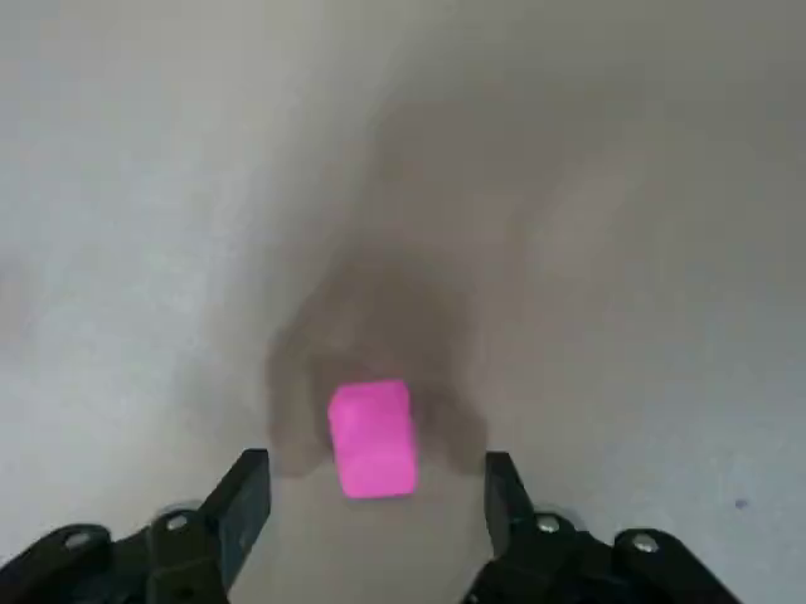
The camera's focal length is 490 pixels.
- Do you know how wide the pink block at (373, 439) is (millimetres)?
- about 24mm
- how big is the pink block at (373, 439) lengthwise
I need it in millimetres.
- about 35mm
